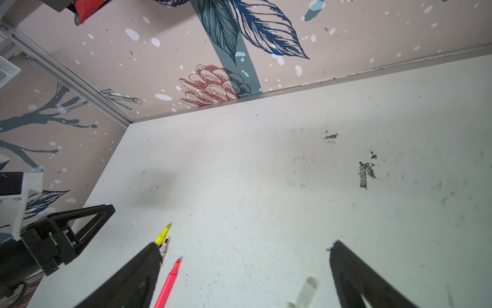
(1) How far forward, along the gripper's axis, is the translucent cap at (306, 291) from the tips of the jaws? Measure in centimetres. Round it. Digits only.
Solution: 8
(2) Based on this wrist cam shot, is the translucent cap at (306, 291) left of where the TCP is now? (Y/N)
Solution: N
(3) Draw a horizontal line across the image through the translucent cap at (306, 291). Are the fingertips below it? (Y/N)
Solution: N
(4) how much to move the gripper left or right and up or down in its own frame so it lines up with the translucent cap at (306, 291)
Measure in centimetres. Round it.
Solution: right: 9, down: 20
